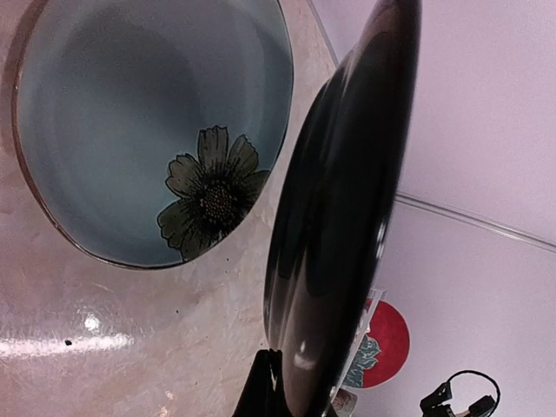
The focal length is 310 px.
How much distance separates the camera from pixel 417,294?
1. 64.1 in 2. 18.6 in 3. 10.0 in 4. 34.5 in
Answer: 4
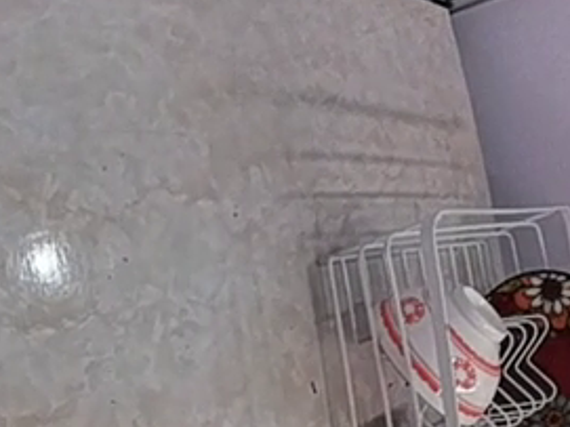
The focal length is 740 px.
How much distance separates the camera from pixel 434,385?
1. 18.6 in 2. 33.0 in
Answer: 1
